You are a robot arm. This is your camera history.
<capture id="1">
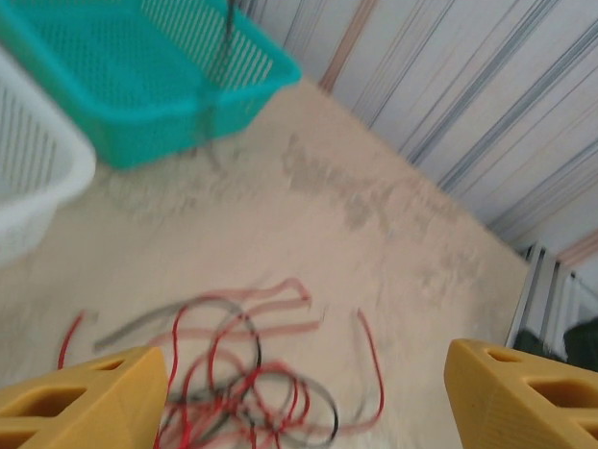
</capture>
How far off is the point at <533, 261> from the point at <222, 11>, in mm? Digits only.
597
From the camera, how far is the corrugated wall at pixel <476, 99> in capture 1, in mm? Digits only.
590
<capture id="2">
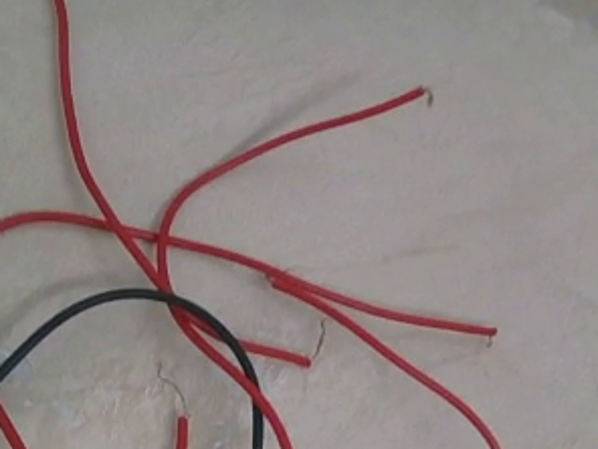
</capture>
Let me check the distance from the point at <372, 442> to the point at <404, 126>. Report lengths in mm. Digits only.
133
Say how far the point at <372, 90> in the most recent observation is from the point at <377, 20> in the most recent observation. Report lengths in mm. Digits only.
36
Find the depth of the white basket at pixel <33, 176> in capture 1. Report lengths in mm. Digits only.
293
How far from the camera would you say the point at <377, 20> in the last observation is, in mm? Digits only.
348
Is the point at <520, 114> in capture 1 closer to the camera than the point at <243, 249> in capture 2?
nope
